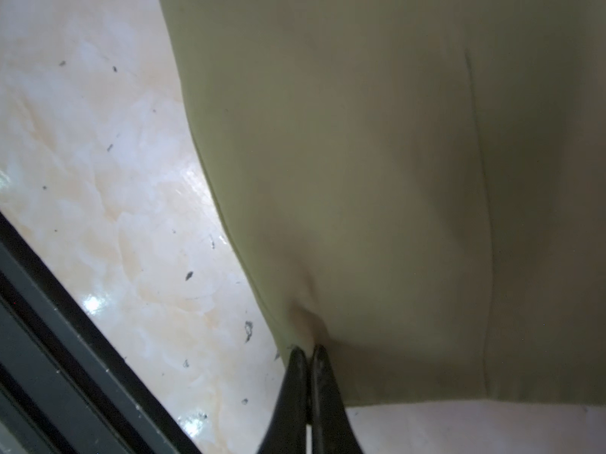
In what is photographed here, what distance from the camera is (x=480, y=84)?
8.0cm

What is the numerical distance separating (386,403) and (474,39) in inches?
4.90

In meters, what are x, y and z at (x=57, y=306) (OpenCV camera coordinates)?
(-0.104, 0.031, 0.112)

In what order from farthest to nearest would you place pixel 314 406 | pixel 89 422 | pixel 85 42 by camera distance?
pixel 89 422 → pixel 85 42 → pixel 314 406

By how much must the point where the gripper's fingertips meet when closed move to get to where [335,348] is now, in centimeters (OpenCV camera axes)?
(1.1, -0.4, 0.1)

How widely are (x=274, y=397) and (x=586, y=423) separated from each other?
115 millimetres

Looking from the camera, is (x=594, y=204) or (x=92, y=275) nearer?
(x=594, y=204)

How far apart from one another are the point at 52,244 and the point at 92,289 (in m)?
0.024

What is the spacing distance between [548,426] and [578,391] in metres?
0.016

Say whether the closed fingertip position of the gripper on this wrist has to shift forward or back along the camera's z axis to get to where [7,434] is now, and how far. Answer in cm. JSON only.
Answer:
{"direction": "forward", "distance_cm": 2.5}

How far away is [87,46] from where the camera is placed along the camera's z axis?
0.311 ft

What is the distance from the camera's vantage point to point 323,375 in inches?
3.07

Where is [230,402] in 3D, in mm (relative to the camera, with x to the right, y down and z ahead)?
(-30, 68, 109)

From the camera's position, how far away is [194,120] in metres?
0.093

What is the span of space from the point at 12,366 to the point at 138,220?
88mm

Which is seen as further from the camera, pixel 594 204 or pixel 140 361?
pixel 140 361

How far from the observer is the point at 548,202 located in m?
0.083

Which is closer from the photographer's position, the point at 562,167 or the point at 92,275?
the point at 562,167

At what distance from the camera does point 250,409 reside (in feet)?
0.356

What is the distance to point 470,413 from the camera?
9.8 cm

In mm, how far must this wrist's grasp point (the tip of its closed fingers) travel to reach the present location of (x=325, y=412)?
31

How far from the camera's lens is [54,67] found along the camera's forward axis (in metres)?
0.098

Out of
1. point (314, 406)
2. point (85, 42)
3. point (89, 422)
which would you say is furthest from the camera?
point (89, 422)

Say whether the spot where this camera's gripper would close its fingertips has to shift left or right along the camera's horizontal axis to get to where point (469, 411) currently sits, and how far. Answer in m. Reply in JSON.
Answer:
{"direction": "right", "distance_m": 0.062}

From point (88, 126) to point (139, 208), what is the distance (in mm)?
35

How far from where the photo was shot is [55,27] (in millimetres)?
95

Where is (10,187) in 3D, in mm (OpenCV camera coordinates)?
(-121, -16, 107)
